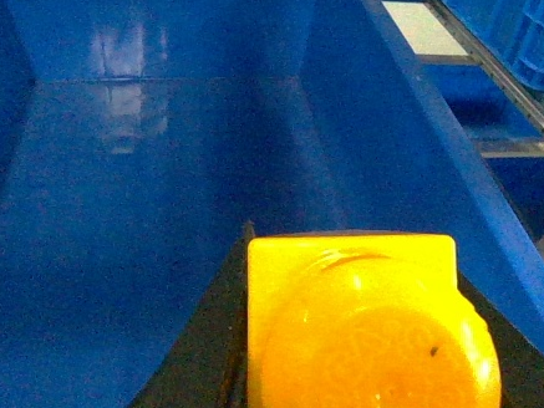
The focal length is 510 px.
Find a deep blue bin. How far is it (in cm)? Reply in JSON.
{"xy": [123, 147], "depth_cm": 50.4}
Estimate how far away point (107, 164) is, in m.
0.485
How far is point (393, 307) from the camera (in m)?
0.061
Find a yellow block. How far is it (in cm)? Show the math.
Position in the image: (369, 347)
Edges: (248, 332), (488, 332)
Span in the image = 488 - 248 = 240 px
True span: about 3.1 cm
Depth = focal length * true span / span in the image = 510 * 3.1 / 240 = 6.6 cm
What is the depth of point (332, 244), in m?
0.073
